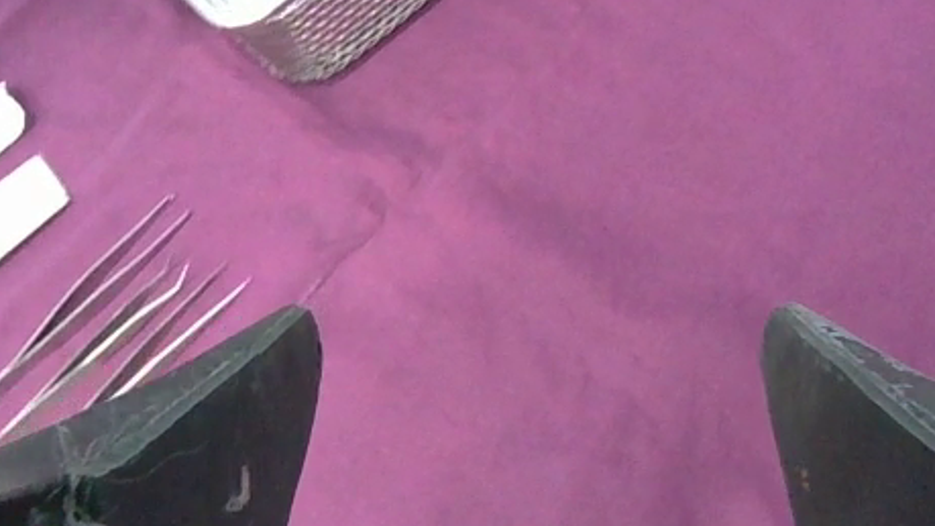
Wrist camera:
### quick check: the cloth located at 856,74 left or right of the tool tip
right

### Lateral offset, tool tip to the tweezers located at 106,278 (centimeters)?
left 21.3

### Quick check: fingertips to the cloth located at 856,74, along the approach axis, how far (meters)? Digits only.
0.210

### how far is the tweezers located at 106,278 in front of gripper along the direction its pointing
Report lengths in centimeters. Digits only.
16.9

